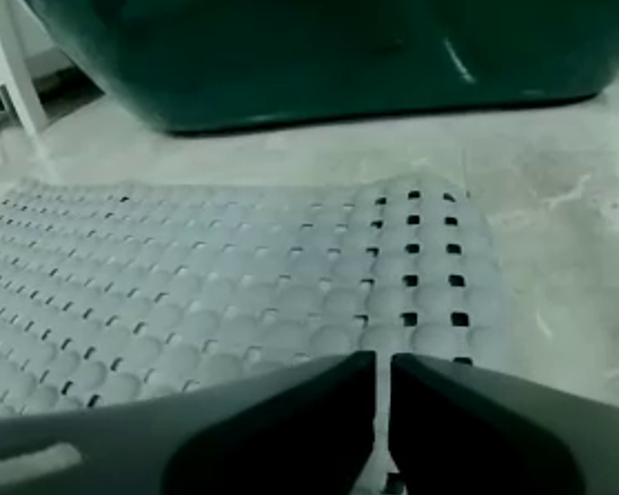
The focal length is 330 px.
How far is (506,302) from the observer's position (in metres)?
0.170

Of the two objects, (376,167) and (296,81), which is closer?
(376,167)

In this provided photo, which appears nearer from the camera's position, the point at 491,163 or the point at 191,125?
the point at 491,163

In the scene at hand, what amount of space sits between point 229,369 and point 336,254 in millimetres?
100

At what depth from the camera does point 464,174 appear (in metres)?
0.275

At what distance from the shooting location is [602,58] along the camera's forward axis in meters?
0.274

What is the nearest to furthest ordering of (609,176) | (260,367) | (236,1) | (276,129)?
(260,367), (609,176), (236,1), (276,129)

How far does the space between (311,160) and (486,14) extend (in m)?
0.241

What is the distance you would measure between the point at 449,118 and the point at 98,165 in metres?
0.498

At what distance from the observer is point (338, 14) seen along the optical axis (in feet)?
0.930

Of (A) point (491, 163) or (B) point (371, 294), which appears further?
(A) point (491, 163)

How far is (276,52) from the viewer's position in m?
0.330

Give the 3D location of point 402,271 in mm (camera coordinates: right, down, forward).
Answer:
(57, 16, 205)

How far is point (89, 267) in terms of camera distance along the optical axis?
0.283m

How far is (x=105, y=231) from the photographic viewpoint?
317 millimetres

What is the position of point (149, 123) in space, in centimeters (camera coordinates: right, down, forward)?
(-24.4, -17.5, 47.5)

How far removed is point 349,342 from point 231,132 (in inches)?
14.32

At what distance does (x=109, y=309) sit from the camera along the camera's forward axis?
0.800 feet

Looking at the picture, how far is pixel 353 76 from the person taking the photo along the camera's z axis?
34.4 cm

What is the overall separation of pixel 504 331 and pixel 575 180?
182 millimetres

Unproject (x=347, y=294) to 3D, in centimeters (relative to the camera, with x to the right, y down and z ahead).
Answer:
(2.2, 2.9, 20.7)

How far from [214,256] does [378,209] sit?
13.0 centimetres

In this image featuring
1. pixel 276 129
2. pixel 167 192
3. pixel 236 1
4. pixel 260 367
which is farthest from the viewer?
pixel 276 129
